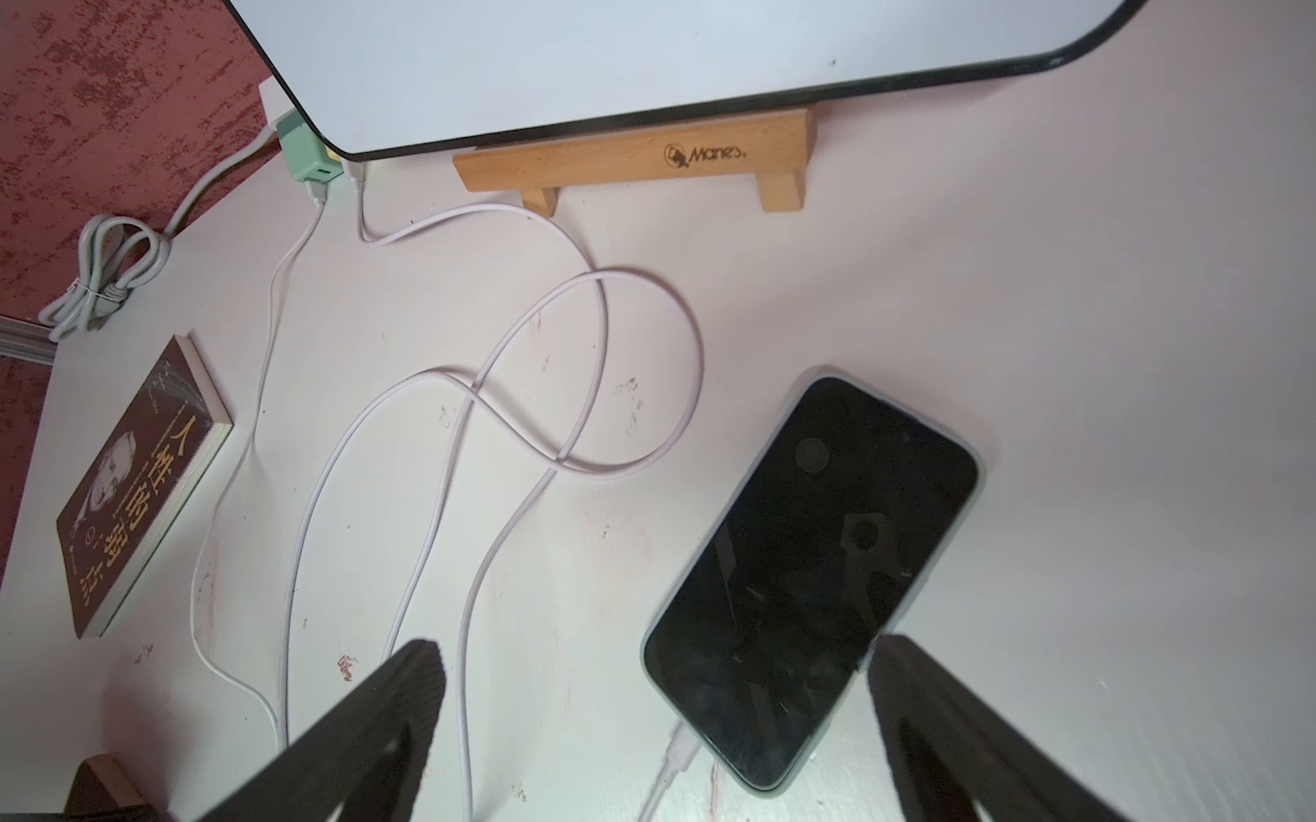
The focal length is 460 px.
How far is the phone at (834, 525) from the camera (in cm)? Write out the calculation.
Real size ≈ 14.8 cm
Edges: (700, 734), (908, 411)
Apparent size = √((908 − 700)² + (734 − 411)²) = 384 px
Depth = focal length × real size ÷ apparent size = 460 × 14.8 ÷ 384 = 17.7 cm
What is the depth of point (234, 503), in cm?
36.7
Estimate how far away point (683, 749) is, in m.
0.197
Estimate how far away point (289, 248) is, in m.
0.427
